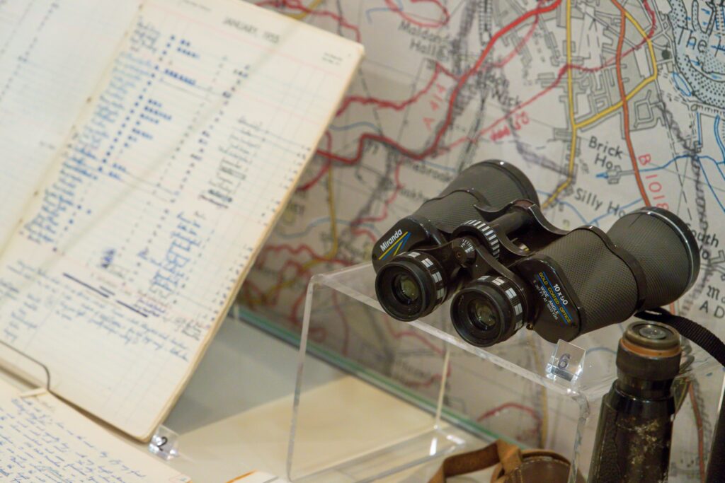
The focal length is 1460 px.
- Which of the spot at pixel 294,42 or the black binoculars seen at 526,262 is the shorter distance from the camera?
(A) the black binoculars seen at 526,262
(B) the spot at pixel 294,42
- (A)
- The binocular focus wheel seen at 484,233 is how far from the black binoculars seen at 526,262?
(A) 34 mm
(B) 62 mm
(C) 10 mm
(D) 19 mm
- (A)
- Give me the depth of the binocular focus wheel seen at 484,233.
(A) 1695 mm
(B) 824 mm
- (B)
- Need to know if the spot at pixel 711,356 is further from the camera than the spot at pixel 187,16.
(A) No
(B) Yes
- (A)
- what depth is the spot at pixel 5,278 at
(A) 485 mm
(B) 231 mm
(C) 2141 mm
(D) 1019 mm
- (D)
